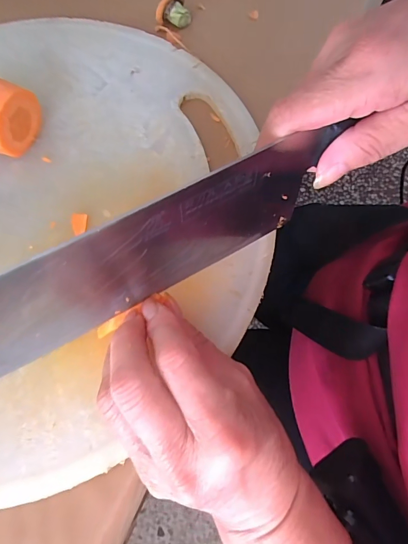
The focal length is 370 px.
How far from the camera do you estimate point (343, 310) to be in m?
0.293

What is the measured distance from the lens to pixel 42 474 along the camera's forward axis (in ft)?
0.676

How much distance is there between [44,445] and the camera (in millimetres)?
210

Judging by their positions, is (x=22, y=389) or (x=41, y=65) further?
(x=41, y=65)

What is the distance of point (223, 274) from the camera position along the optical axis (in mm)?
237

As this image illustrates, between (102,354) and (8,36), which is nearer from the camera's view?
(102,354)

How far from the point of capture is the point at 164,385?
0.166 m

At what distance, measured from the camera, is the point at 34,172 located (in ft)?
0.844

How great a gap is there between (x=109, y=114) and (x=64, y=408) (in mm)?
205

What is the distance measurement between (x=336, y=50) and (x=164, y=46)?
0.204 metres

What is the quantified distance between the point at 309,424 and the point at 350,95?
275 millimetres

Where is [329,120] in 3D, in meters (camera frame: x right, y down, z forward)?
(0.052, -0.063, 0.144)

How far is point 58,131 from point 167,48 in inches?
4.65

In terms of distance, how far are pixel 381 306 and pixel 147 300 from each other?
170 millimetres

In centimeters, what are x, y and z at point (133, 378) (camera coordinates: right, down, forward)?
(-2.9, 4.3, 16.1)

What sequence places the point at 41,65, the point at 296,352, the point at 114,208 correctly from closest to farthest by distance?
the point at 114,208 → the point at 41,65 → the point at 296,352

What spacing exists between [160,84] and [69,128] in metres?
0.081

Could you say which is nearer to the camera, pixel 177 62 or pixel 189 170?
pixel 189 170

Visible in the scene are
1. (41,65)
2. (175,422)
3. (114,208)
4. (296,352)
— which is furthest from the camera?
(296,352)

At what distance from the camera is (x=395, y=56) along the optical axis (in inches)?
4.82

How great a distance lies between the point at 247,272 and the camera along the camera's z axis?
23.7 centimetres

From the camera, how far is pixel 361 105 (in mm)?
136

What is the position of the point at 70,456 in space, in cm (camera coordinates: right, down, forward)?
(-7.0, 9.5, 20.8)
